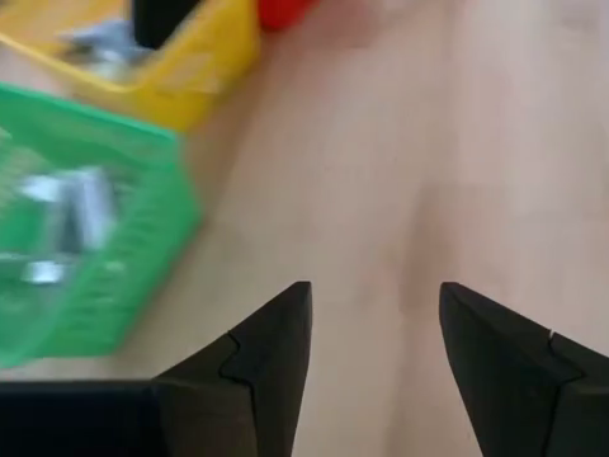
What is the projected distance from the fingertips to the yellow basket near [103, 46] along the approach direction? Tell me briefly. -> Around 20.4 centimetres forward.
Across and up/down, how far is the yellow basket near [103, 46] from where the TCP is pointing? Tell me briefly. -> The move is 17.1 centimetres left and 8.0 centimetres up.
